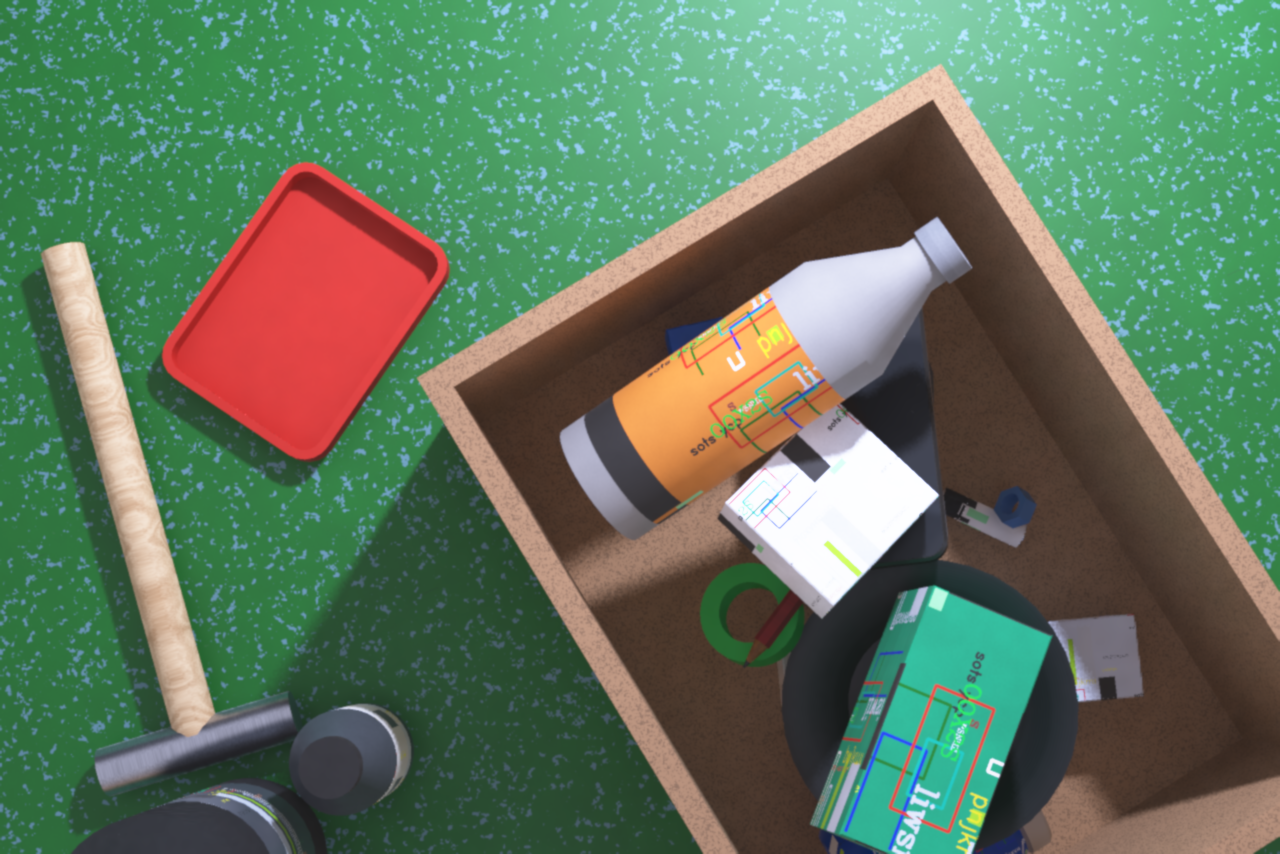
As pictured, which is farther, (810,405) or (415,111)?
(415,111)

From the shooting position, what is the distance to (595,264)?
44.31 inches

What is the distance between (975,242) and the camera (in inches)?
40.76

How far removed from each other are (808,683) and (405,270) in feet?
1.079

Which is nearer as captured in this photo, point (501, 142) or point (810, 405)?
point (810, 405)

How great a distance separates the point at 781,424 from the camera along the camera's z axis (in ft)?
3.103

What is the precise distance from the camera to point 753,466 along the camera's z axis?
111.1cm

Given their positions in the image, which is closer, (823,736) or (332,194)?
(823,736)

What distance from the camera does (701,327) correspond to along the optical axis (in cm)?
108.6

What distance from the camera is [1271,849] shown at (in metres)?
1.093

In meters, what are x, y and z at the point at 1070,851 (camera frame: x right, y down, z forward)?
(0.237, 0.234, 1.079)

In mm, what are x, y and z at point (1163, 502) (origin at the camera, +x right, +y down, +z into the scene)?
(263, 38, 984)

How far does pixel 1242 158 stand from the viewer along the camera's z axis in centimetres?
113.5

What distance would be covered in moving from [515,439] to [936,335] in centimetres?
24.8

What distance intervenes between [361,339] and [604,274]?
0.716 feet

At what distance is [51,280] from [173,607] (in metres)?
0.197

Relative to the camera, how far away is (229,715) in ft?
3.527
